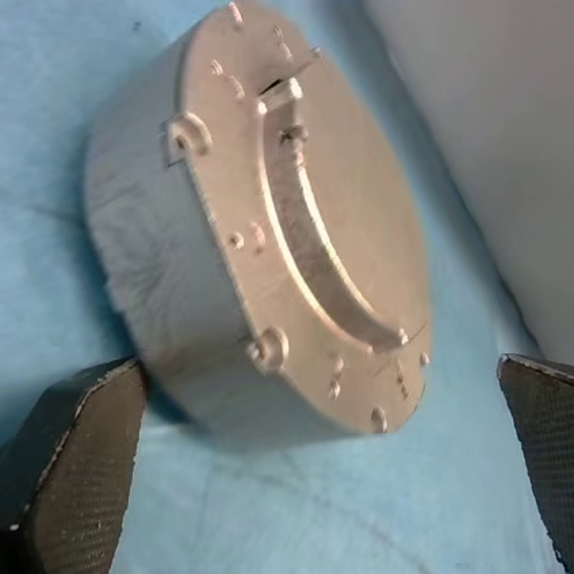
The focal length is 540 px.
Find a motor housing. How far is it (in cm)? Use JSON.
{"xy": [251, 259], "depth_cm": 8.9}
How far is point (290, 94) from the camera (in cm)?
10.6
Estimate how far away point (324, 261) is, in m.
0.099
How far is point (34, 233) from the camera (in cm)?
10.0
